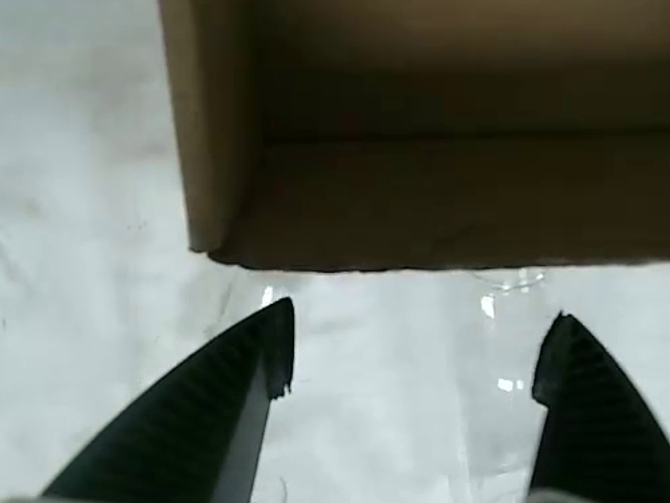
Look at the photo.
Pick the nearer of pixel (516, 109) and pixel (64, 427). Going with pixel (516, 109).
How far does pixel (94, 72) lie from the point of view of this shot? Around 14.3 centimetres.
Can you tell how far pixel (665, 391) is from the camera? I'd say 18.4 centimetres.
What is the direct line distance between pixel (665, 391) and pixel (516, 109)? About 10.2 centimetres, straight-line.
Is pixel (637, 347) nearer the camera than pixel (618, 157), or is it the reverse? Pixel (618, 157) is nearer the lens.
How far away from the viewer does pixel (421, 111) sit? Somewhere near 14.8 centimetres.
